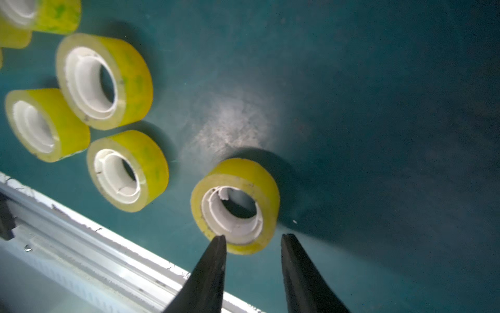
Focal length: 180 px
<question>To close the gap between the tape roll at <87, 53> and the yellowish roll at <238, 174> by moving only the tape roll at <87, 53>, which way should the arm slide it in the image, left or right?</question>
<answer>right</answer>
<question>If the box drawn around the tape roll at <87, 53> is expanded until it covers the yellowish roll at <238, 174> too, which vertical edge of the box stays where it was, the left or right one?</question>
<answer>left</answer>
